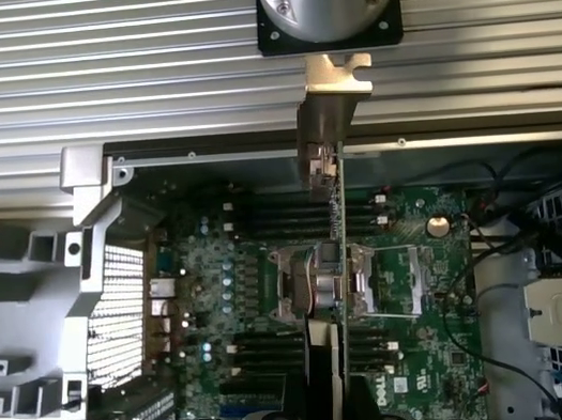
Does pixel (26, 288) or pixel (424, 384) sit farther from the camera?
Pixel (26, 288).
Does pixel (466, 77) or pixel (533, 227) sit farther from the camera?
Pixel (466, 77).
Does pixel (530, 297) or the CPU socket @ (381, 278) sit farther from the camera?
The CPU socket @ (381, 278).
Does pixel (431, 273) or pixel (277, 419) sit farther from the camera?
Pixel (431, 273).
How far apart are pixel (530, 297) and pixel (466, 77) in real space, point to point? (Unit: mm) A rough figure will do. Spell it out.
Two hundred forty-seven millimetres.
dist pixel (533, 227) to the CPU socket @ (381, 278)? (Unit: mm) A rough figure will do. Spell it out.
One hundred forty-four millimetres.
